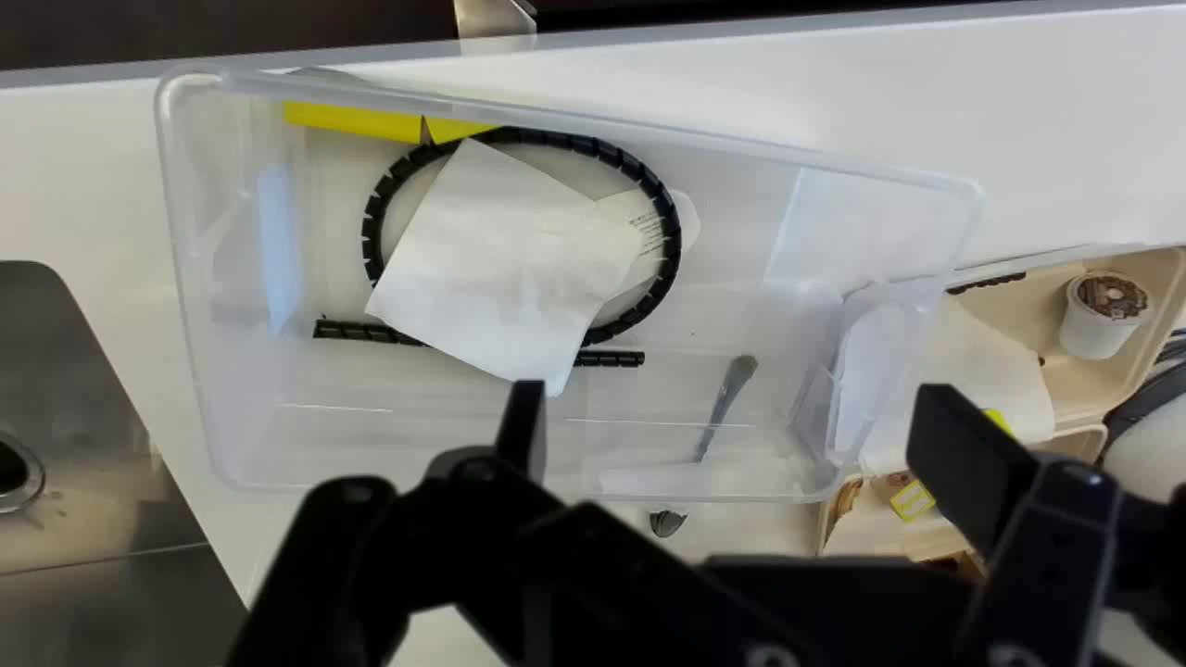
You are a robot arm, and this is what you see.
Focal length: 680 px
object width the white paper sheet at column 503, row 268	12.1 cm
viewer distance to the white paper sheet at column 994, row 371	50.1 cm
